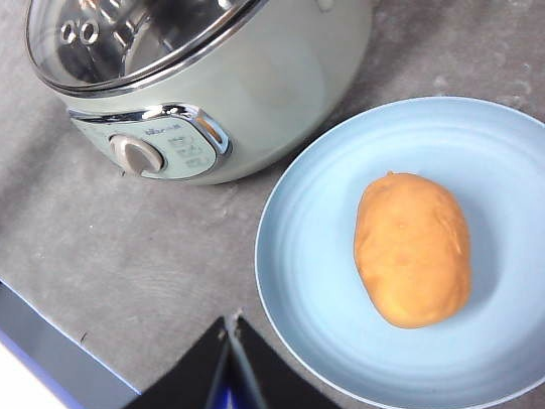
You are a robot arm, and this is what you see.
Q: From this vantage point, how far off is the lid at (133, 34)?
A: It's 40.6 cm away.
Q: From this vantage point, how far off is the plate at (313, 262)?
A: It's 31.7 cm away.
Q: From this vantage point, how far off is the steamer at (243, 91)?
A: It's 28.0 cm away.
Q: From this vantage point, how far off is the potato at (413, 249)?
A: It's 23.7 cm away.
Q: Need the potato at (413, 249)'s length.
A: Roughly 8.8 cm.
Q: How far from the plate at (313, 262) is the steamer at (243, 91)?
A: It's about 12.4 cm.
